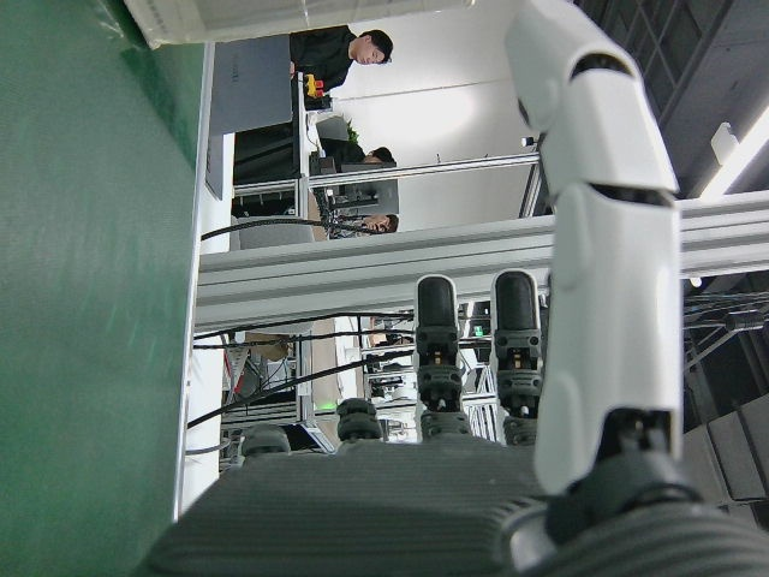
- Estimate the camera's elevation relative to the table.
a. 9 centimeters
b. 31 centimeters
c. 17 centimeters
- a
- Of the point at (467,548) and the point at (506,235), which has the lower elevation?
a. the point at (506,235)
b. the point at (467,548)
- b
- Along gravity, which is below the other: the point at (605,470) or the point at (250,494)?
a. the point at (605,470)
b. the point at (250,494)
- b
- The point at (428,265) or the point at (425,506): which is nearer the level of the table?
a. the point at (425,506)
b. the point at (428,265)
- a
